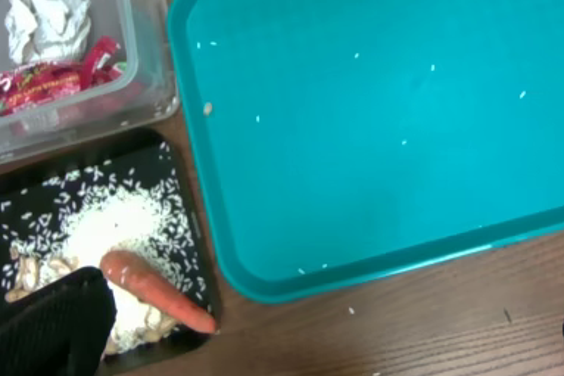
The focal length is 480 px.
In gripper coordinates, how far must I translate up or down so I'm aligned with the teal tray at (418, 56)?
Down by 0.062 m

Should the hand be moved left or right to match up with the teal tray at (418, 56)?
Right

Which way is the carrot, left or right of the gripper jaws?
Left

